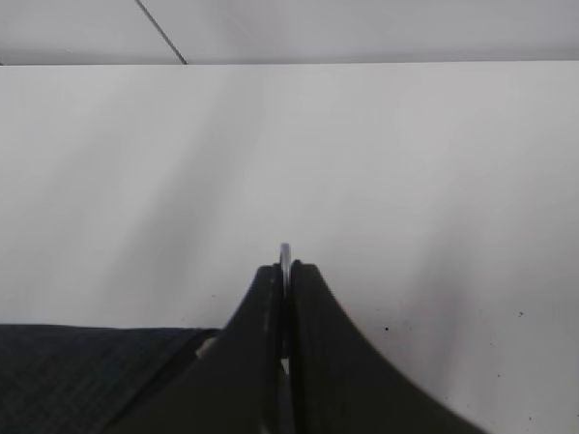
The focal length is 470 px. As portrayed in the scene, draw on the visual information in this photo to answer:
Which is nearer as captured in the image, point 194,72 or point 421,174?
point 421,174

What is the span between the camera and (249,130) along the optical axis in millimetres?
376

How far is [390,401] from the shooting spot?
0.219 feet

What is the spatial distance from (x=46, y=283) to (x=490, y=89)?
0.36 meters

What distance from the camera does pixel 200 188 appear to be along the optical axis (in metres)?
0.37

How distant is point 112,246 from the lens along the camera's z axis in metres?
0.38

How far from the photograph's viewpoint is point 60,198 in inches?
17.05

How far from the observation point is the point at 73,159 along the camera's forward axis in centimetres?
45.4

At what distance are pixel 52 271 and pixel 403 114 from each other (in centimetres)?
30.0

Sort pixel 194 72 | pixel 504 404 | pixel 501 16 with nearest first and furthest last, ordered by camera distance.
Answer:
pixel 504 404 → pixel 501 16 → pixel 194 72

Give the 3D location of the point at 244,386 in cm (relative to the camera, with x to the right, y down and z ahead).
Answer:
(-0.7, 2.5, 7.1)

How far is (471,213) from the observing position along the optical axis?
268 millimetres

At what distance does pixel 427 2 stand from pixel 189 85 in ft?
0.73

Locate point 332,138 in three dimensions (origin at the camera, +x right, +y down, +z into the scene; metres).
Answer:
(0.031, -0.056, 0.339)

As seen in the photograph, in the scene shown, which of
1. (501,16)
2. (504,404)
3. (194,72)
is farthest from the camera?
(194,72)

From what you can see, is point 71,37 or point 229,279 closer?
point 229,279

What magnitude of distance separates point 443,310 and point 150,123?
0.31 meters

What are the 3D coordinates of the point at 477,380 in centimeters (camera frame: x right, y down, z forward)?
(8.7, 7.5, 22.4)

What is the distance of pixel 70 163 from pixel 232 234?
21.8 cm

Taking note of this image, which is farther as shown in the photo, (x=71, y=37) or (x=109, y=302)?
(x=71, y=37)

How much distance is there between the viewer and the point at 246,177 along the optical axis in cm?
35.3

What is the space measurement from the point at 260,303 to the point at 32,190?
436 millimetres

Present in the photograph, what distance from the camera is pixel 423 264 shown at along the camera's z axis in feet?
0.86
